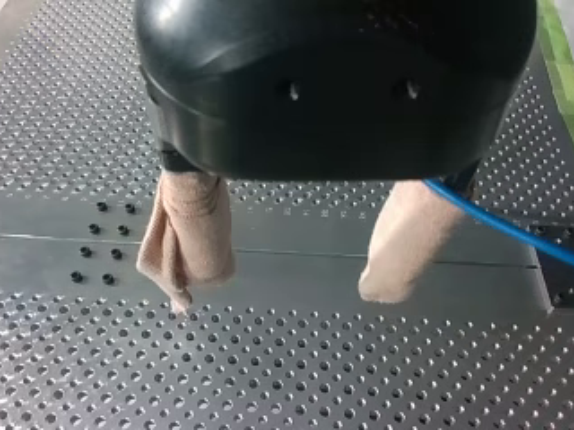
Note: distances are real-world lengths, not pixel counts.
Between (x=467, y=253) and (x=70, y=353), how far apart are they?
386 millimetres

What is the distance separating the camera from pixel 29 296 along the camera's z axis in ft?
1.65

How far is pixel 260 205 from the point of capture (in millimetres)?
585

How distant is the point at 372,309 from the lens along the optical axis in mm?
504

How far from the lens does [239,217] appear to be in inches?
22.55

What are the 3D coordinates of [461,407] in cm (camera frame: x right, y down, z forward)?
(14.3, 15.8, 44.7)

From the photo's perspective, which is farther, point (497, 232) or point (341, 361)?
point (497, 232)

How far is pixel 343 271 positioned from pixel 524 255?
18.4 centimetres

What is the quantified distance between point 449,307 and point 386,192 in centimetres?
14.9

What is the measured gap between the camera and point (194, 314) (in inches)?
19.51

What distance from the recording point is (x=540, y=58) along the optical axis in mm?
771

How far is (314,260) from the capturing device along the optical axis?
540 mm

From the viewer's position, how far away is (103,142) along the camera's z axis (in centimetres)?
64.3

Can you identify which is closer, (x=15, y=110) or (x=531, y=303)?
(x=531, y=303)

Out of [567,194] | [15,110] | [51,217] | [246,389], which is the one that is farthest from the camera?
[15,110]

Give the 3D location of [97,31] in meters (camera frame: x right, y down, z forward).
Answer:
(-0.274, -0.266, 0.793)

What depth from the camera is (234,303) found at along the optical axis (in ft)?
1.66

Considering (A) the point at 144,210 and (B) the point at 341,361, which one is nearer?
(B) the point at 341,361

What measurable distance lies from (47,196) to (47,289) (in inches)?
4.81

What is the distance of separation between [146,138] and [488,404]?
460mm

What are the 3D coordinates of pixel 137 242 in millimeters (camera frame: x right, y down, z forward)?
(-151, 28, 547)

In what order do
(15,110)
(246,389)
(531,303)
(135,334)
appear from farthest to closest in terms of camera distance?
1. (15,110)
2. (531,303)
3. (135,334)
4. (246,389)

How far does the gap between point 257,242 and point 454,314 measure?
201 mm
